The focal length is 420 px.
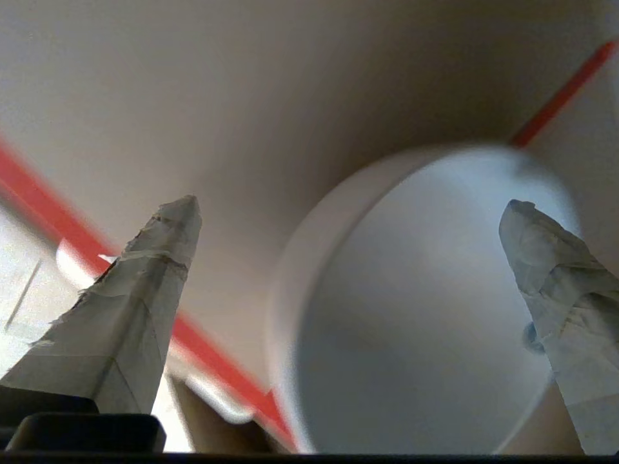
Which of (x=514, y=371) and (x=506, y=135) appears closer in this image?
(x=514, y=371)

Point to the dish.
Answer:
(420, 309)

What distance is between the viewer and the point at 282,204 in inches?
6.13

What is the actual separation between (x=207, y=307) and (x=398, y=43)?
124mm

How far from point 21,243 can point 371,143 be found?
55.3 cm

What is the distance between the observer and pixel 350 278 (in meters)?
0.158

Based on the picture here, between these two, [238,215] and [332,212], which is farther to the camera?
[238,215]

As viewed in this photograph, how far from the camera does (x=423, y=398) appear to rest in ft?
0.510

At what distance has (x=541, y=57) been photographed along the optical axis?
7.92 inches

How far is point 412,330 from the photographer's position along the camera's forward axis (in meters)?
0.166

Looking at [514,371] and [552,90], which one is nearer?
[514,371]

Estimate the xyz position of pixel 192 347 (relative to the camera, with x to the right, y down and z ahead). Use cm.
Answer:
(-4.4, 4.3, 15.6)

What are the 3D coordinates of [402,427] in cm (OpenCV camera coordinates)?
(3.3, 7.0, 14.7)

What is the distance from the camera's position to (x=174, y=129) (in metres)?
0.134

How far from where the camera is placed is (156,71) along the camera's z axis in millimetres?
127

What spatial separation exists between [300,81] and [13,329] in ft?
1.969

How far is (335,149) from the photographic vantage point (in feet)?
0.530

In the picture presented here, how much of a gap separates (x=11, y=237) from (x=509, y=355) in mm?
599
